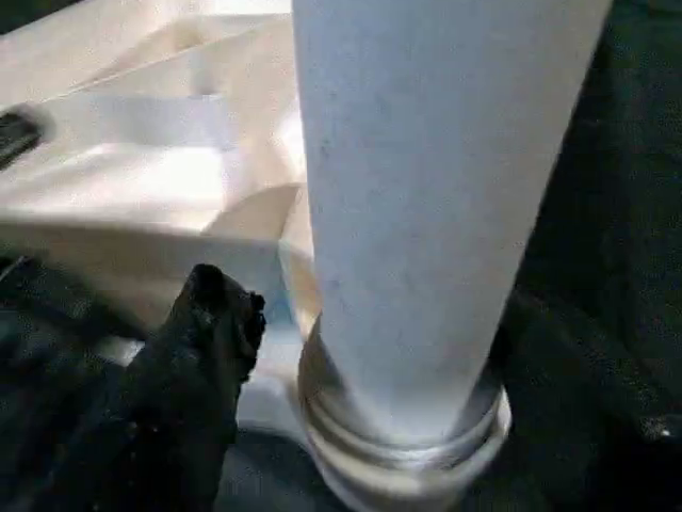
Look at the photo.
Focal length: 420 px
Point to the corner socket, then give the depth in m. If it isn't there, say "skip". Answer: <401, 444>, 0.098 metres
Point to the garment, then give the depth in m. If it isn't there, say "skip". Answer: skip
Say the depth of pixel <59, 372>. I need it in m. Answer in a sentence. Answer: Pixel <59, 372> is at a depth of 0.185 metres.
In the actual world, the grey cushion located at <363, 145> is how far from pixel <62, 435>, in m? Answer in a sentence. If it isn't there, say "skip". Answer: skip
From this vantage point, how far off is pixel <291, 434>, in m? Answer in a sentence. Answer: The depth of pixel <291, 434> is 0.159 metres.
